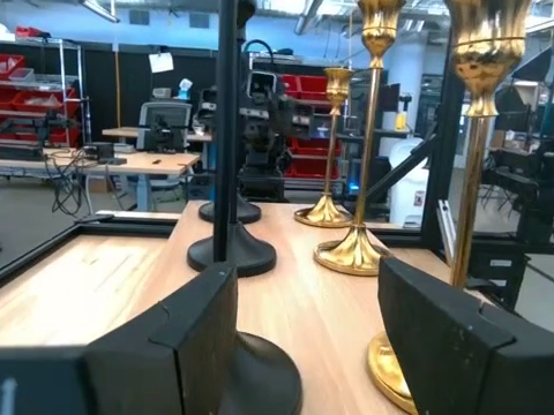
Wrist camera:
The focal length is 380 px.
Input: Say which is more distant from the camera: the point at [158, 144] or the point at [405, 76].
Output: the point at [405, 76]
Input: I'm trying to figure out if the point at [94, 242] or the point at [227, 277] is closer to the camera. Which?
Output: the point at [227, 277]
Input: the point at [345, 27] vs the point at [44, 218], which is further away
Output: the point at [345, 27]
